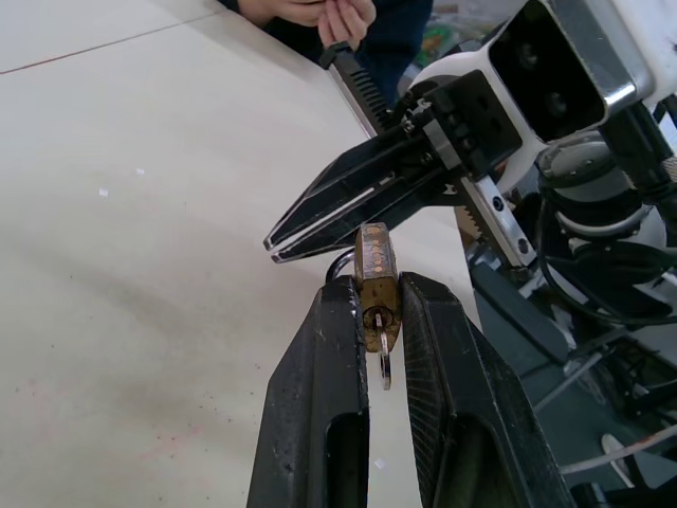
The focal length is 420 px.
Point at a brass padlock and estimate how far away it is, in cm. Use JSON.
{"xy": [376, 276], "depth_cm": 9.7}
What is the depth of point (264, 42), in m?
0.586
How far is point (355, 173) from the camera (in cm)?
13.4
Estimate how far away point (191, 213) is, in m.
0.259
